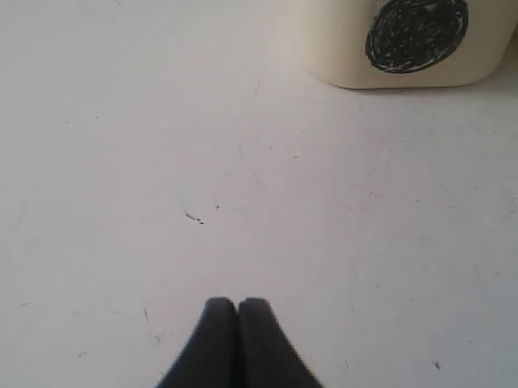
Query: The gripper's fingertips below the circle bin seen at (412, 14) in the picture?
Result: Yes.
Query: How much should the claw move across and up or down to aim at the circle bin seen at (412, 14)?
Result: 11.9 cm to the right and 5.2 cm up should do it.
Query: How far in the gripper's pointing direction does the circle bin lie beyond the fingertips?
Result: Close to 28.7 cm.
